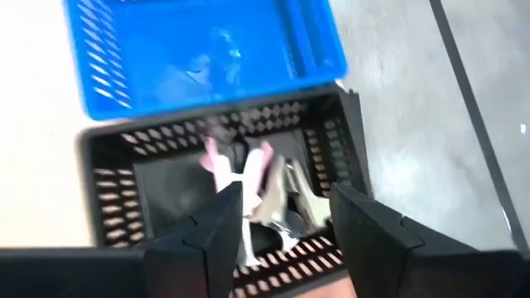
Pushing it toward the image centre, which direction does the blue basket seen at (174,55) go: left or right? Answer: right
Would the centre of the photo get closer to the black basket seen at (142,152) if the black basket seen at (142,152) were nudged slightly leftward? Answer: no
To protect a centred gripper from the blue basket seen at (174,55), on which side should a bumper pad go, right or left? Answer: left
